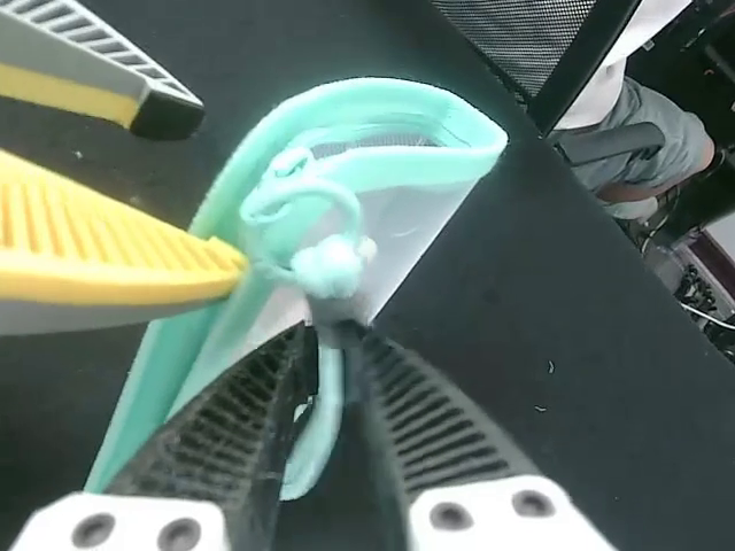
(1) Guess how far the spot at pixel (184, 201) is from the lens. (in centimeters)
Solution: 34.4 centimeters
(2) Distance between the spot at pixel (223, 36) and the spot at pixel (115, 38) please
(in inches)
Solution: 12.7 inches
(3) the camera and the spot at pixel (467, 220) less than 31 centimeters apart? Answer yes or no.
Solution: no
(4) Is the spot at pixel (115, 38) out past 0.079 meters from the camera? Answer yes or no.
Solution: yes
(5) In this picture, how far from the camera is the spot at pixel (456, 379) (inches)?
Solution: 14.0 inches
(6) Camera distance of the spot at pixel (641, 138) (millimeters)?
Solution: 783 millimeters
